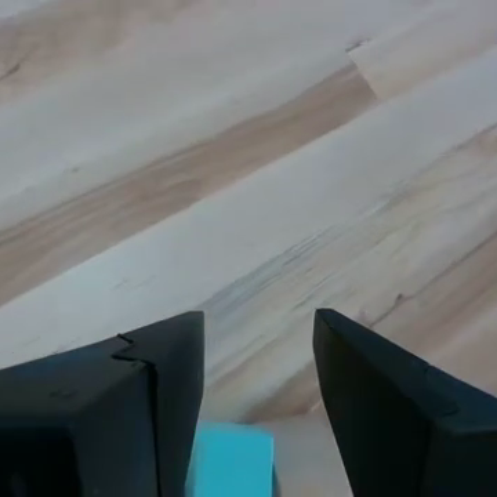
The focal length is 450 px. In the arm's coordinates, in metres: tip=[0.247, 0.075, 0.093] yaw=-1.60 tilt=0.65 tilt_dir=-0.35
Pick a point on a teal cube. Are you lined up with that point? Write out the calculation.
Teal cube: at (231, 463)
Spot straight below the gripper: (190, 350)
Error right in the picture ≈ 0.012 m
Error up in the picture ≈ -0.044 m
Picture right, in the arm's axes = (cos(yaw), sin(yaw)) = (cos(-1.60), sin(-1.60)) = (-0.029, -1.000)
Picture up, in the arm's axes = (-sin(yaw), cos(yaw)) = (1.000, -0.029)
Move = error right × picture right + error up × picture up = 0.012 × (-0.029, -1.000) + (-0.044) × (1.000, -0.029) = (-0.044, -0.011) m
Target = tip + move = (0.247, 0.075) + (-0.044, -0.011) = (0.203, 0.064) m
Distance to move = √((-0.044)² + (-0.011)²) = 0.045 m
Lined up (within 0.02 m)? 0.045 ≥ 0.02, so no
